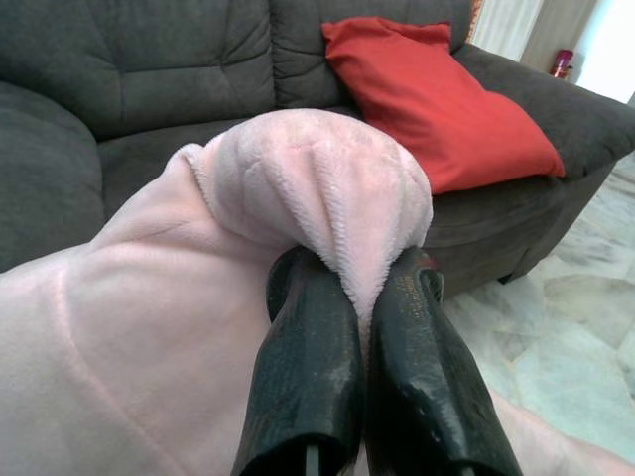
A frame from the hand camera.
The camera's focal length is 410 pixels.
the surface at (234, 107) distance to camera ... 95.4 cm
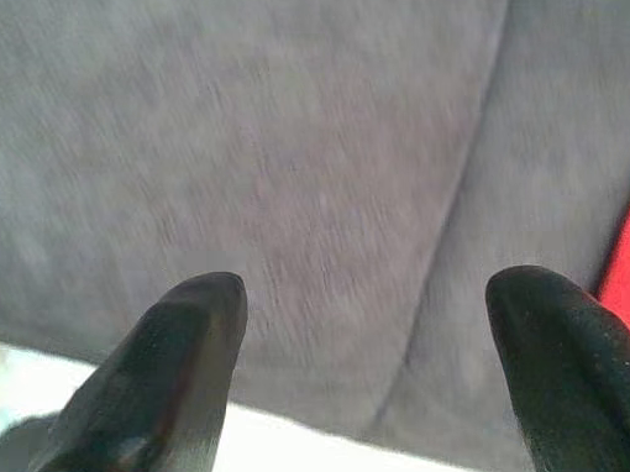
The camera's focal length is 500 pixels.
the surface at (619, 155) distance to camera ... 24.8 cm
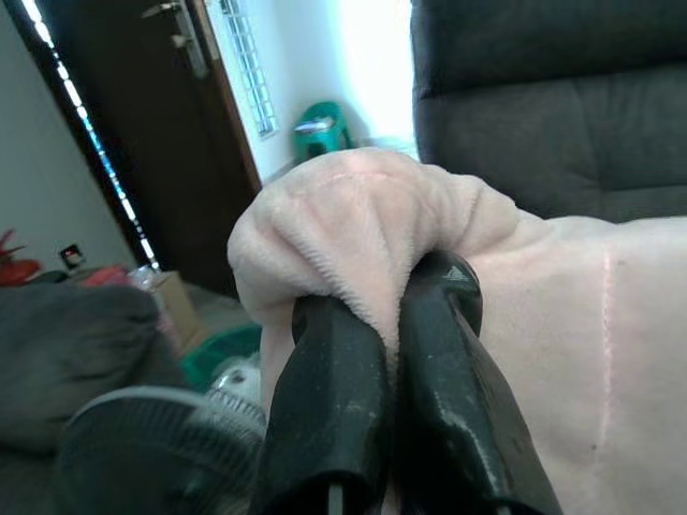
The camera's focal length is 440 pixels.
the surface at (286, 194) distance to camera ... 8.4 cm
